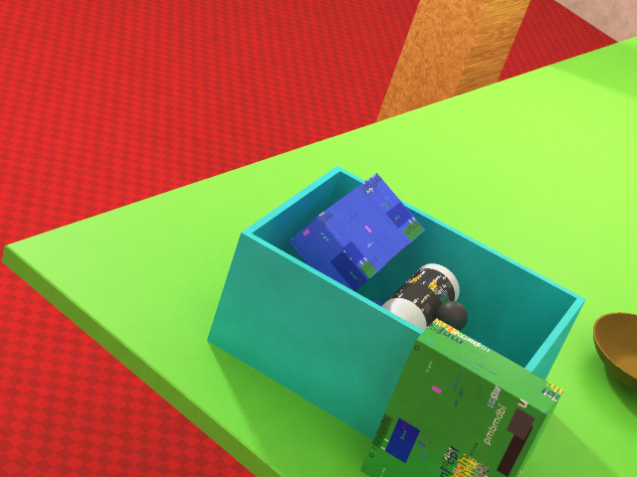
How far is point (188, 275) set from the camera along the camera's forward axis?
5.764 ft

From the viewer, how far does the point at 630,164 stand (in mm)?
2491

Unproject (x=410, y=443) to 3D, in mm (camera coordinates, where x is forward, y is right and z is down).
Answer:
(1480, 105, 235)

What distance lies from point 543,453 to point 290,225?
44.0cm

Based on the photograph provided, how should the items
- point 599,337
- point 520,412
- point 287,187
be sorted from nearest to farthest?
point 520,412, point 599,337, point 287,187

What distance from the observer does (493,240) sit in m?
2.084

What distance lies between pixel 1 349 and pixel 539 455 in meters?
1.459

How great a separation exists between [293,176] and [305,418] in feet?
1.916

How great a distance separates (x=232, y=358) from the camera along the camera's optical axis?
163.6 centimetres

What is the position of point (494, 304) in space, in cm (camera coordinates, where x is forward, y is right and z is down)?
(172.8, 23.4, 8.8)

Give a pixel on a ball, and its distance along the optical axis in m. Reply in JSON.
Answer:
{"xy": [453, 314], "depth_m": 1.598}

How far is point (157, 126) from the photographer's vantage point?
3.751 m

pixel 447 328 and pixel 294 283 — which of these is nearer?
pixel 447 328

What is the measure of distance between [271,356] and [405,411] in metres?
0.219

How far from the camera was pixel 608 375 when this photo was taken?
1857mm

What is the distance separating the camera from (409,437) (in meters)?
1.477

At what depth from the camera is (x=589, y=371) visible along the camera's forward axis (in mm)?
1851

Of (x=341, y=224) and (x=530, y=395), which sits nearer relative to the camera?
(x=530, y=395)
